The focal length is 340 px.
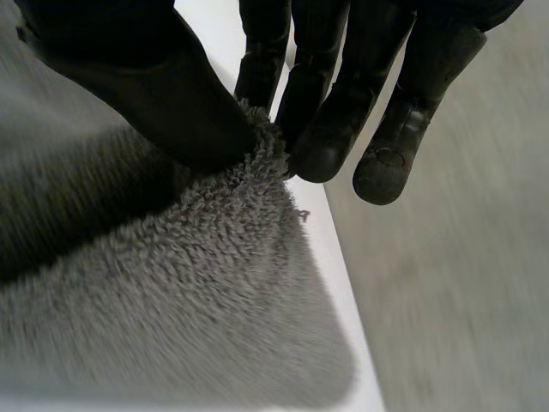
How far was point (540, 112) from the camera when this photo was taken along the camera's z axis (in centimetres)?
54.9

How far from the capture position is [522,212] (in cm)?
52.6

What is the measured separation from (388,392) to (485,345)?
0.171m

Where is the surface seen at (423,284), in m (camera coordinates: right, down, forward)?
(0.258, 0.138, 0.573)

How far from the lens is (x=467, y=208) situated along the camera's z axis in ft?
1.866

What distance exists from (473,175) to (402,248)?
0.566 ft

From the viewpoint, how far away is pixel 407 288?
58.4 centimetres

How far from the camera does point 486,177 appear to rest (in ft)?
1.856

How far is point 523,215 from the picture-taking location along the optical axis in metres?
0.524

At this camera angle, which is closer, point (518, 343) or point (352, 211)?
point (518, 343)

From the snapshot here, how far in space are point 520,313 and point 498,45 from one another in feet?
1.541

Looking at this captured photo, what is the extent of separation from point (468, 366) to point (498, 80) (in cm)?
48.8

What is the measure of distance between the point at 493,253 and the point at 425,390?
241 mm

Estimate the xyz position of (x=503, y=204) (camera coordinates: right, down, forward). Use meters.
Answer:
(0.376, 0.002, 0.542)

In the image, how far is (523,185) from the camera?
535 mm

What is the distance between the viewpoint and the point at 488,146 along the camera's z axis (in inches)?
22.74

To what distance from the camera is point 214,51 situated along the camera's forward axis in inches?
22.63

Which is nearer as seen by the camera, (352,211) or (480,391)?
(480,391)

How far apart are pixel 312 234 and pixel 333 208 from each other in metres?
0.131

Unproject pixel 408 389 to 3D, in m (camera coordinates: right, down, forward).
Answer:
(0.221, 0.300, 0.540)
